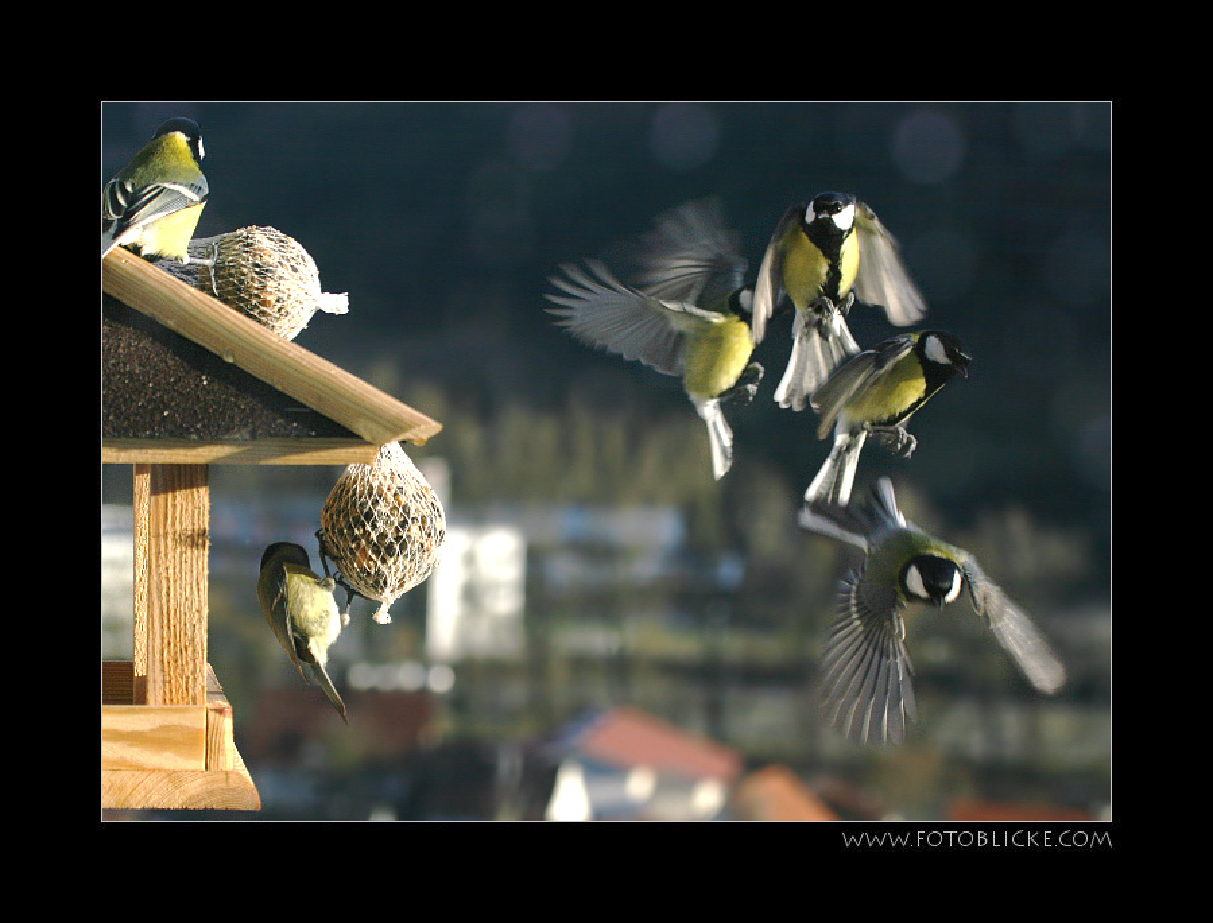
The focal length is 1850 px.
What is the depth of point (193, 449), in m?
1.14
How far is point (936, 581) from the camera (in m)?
1.38
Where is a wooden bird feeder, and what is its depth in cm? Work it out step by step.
Location: (170, 446)
Opposite edges: (158, 806), (231, 309)
Size in the image = √((231 − 158)² + (806 − 309)²) = 502 px
Actual size ≈ 31.0 cm
Distance = focal length × actual size ÷ size in the image = 1850 × 31.0 ÷ 502 = 114.2 cm
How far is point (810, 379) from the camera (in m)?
1.33
